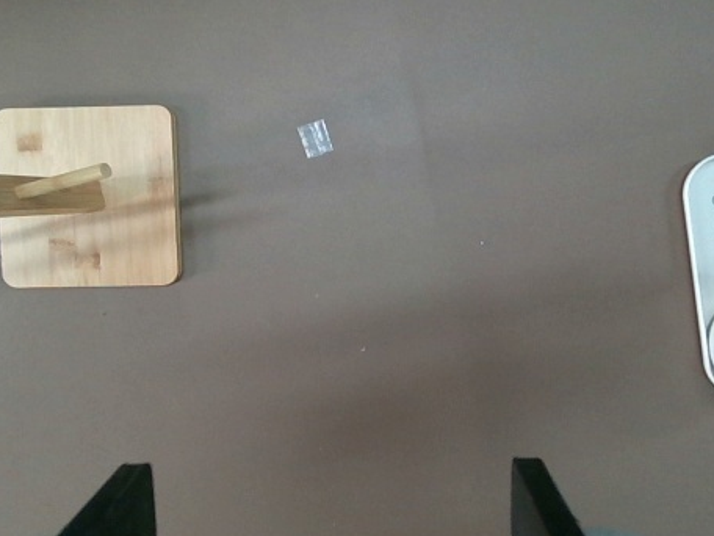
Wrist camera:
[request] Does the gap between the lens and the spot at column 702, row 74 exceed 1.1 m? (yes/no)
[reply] No
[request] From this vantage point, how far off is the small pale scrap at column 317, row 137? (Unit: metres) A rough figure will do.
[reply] 0.53 m
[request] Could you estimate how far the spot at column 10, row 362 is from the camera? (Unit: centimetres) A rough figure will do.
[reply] 57 cm
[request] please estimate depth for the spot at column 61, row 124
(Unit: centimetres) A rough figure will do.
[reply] 53 cm
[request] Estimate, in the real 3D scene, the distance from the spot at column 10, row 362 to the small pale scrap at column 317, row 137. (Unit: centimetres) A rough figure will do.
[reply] 35 cm
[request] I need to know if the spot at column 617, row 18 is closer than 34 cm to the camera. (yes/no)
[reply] No
